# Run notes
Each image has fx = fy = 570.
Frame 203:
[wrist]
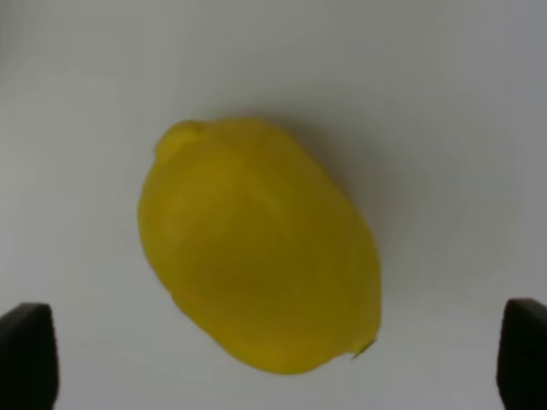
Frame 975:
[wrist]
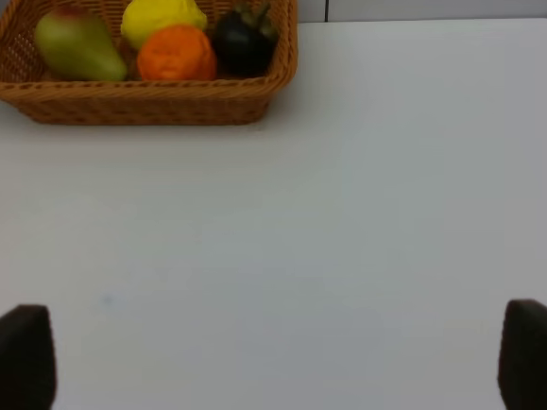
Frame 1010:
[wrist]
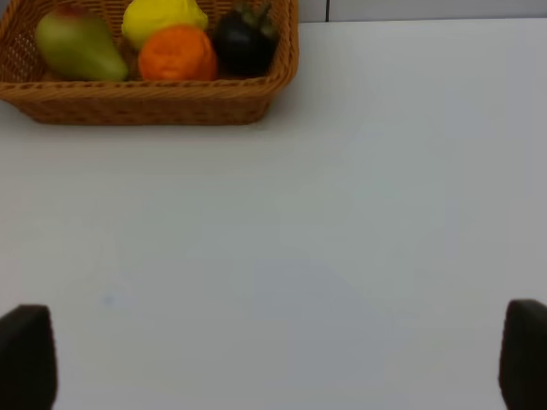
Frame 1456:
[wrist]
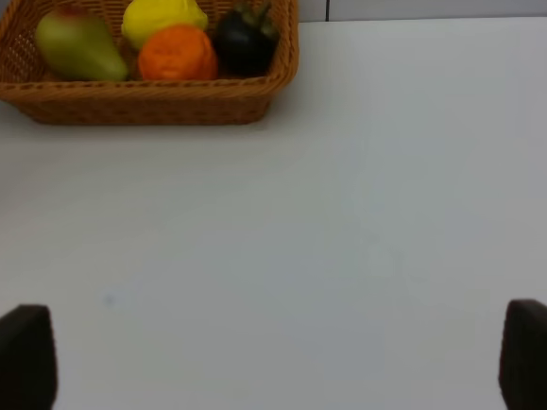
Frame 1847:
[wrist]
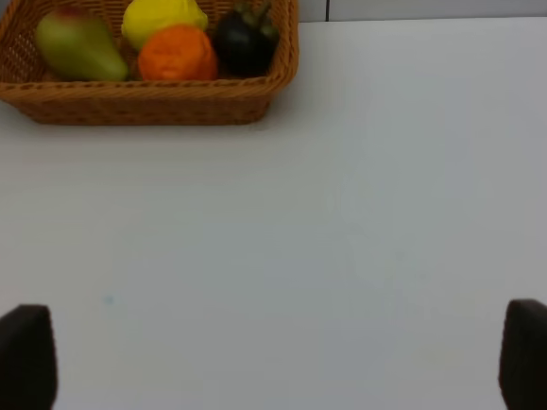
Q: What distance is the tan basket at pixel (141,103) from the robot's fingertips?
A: 0.421 m
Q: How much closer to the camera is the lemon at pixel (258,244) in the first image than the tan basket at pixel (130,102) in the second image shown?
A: 0.353 m
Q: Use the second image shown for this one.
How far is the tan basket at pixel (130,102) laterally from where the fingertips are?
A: left 0.122 m
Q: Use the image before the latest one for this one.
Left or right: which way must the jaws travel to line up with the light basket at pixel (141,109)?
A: left
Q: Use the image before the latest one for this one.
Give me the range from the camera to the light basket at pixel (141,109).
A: 0.522 m
